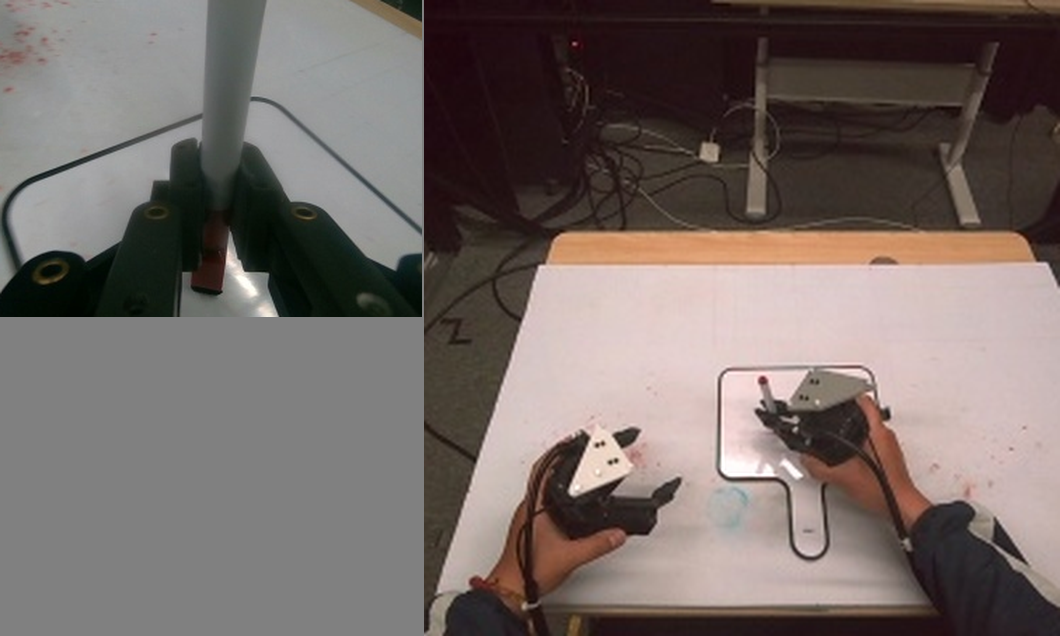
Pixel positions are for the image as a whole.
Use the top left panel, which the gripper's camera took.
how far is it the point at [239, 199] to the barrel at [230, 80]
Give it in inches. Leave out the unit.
1.3

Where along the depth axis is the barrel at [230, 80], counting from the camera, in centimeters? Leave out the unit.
7.0

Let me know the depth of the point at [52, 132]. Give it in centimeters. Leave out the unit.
15.2

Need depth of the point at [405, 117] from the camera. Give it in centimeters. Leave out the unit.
21.4

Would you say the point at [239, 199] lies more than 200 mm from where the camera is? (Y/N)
N

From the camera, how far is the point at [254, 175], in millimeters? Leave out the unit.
83

